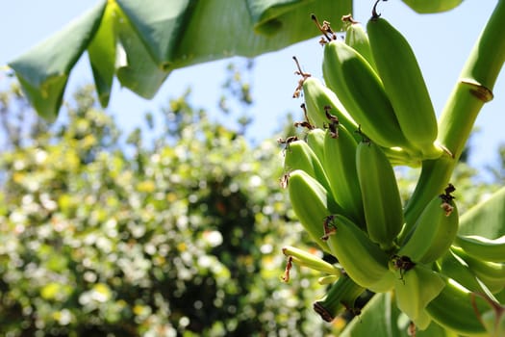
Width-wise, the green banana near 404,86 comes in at 3.3 centimetres.
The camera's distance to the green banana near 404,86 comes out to 75.1 centimetres.
